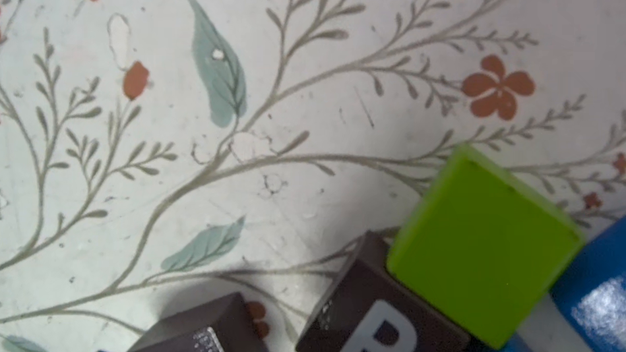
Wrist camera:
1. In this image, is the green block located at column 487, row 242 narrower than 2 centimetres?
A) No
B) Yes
A)
